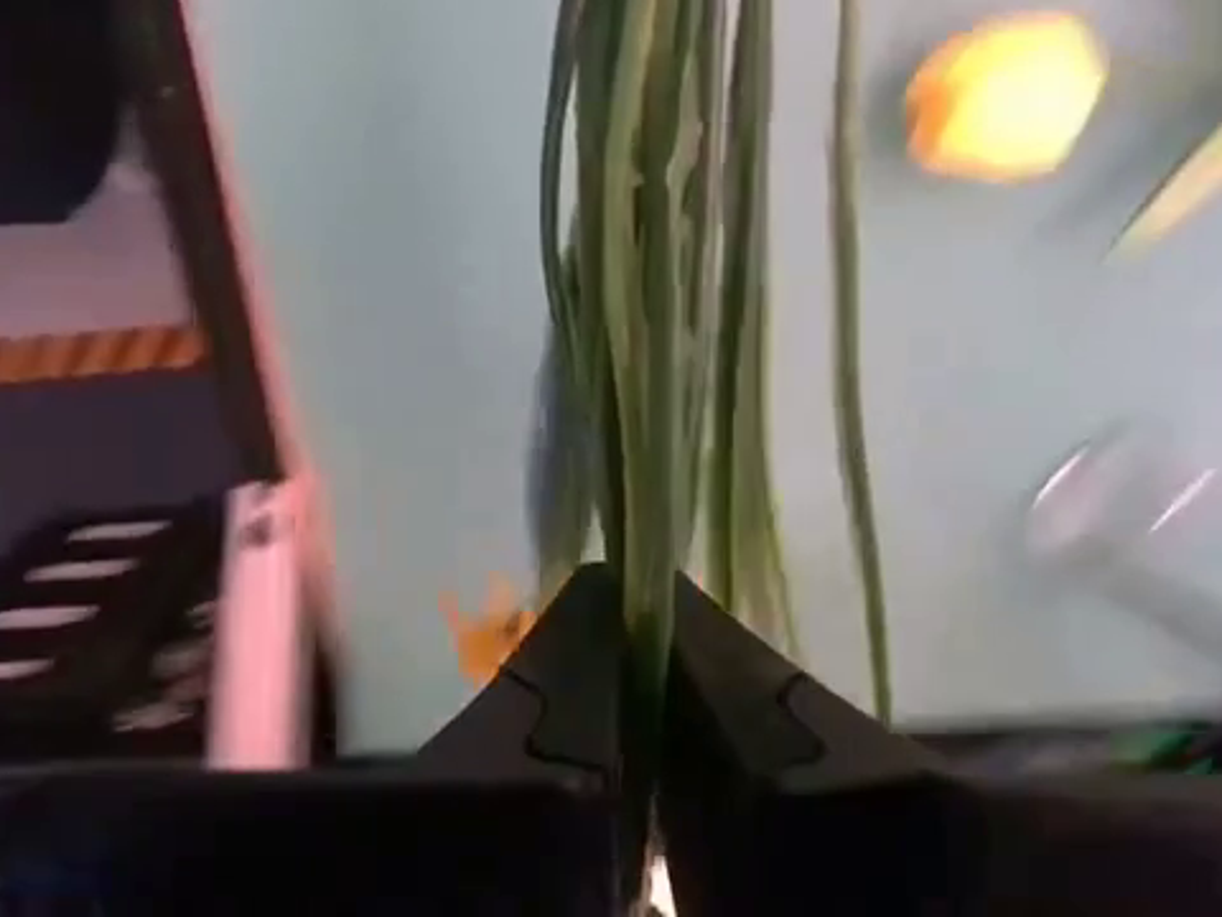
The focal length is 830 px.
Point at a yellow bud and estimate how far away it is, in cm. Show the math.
Position in the image: (1006, 87)
Edge pixels: (907, 98), (1098, 98)
Size in the image = 1098 − 907 = 191 px
Physical size ≈ 4.6 cm
Distance = focal length × physical size / size in the image = 830 × 4.6 / 191 = 20.0 cm
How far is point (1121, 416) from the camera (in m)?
0.27
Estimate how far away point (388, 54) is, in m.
0.22
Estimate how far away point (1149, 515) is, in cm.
28.3
